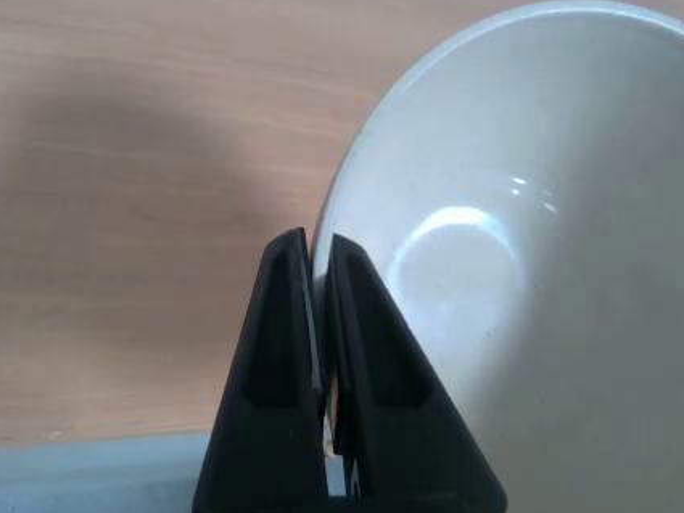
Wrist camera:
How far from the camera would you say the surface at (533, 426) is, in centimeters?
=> 16.6 cm or so.
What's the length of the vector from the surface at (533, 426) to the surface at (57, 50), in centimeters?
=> 26.6 cm
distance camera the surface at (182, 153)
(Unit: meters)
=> Depth: 0.255 m.
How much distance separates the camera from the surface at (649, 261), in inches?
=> Estimated at 6.6 in.
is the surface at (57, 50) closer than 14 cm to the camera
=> no
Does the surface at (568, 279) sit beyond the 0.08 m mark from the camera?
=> yes
